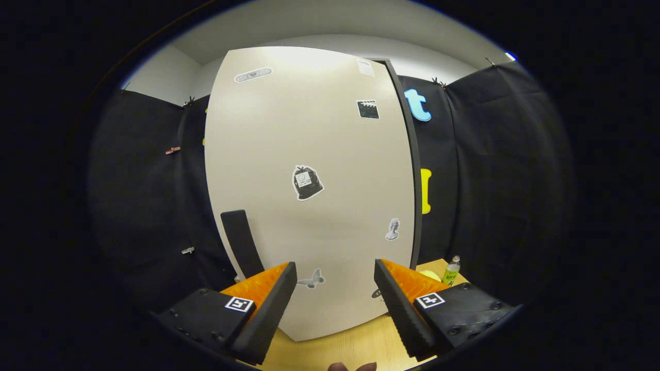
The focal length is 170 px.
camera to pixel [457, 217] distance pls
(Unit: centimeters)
Somewhere near 98.5 centimetres.

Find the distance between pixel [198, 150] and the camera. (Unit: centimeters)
I'd say 75.1 centimetres.

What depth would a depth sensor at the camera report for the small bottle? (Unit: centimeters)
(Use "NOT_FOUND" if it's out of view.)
Roughly 49.2 centimetres from the viewpoint.

